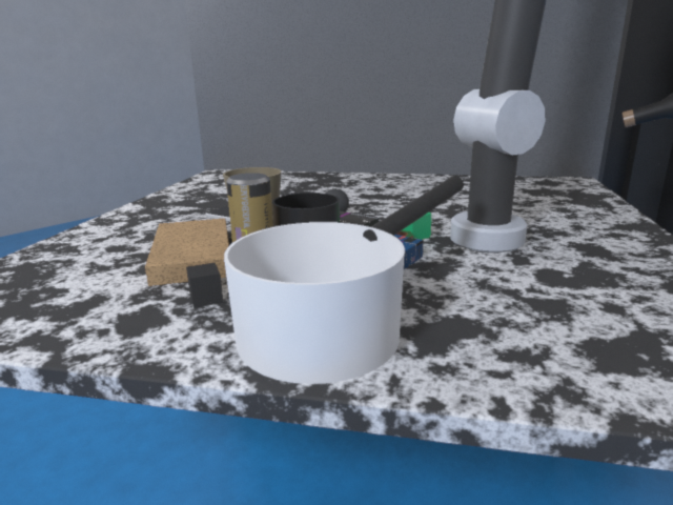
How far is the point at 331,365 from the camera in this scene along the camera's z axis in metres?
0.417

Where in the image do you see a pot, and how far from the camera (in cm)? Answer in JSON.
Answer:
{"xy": [326, 312], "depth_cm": 39.7}

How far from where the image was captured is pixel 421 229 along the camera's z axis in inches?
30.08

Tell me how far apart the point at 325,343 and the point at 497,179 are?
41.6 cm

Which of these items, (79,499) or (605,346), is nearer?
(605,346)

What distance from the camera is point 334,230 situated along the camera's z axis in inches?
21.41

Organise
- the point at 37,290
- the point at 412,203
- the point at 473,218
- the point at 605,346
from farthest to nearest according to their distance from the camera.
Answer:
the point at 473,218 > the point at 37,290 > the point at 412,203 > the point at 605,346

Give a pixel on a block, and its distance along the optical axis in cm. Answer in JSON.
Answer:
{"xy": [204, 284], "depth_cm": 55.9}

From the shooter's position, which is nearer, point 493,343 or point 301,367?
point 301,367

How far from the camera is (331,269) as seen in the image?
559 millimetres

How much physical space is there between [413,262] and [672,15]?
57.09 inches

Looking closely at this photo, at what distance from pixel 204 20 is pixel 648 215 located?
1534 mm

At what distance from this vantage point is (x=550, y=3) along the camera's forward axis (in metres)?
1.076

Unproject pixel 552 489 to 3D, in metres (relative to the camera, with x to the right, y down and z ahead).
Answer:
(0.521, 0.571, 1.176)

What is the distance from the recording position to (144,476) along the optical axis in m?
1.242

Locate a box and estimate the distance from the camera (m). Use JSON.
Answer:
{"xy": [186, 249], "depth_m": 0.669}

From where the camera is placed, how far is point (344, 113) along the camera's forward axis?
4.093ft

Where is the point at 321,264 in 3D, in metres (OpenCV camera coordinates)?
(-0.017, 0.014, 0.559)

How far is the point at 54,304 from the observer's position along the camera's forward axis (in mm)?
580

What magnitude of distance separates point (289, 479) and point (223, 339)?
2.855ft
